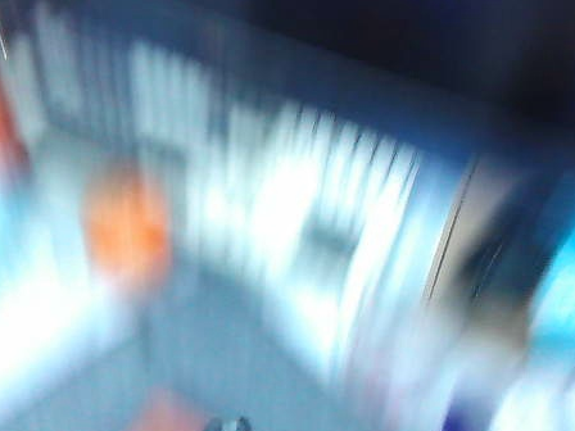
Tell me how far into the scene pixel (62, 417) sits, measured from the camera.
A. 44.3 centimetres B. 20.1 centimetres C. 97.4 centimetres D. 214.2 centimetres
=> A
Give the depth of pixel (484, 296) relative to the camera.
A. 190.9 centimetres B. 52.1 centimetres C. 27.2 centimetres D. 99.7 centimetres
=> B
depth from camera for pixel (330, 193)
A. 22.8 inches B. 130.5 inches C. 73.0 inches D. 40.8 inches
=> A
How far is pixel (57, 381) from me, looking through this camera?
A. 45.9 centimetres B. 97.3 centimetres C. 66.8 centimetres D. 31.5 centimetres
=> A
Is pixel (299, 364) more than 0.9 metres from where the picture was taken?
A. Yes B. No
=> B
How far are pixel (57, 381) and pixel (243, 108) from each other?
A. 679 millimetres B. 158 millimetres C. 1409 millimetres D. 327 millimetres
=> D
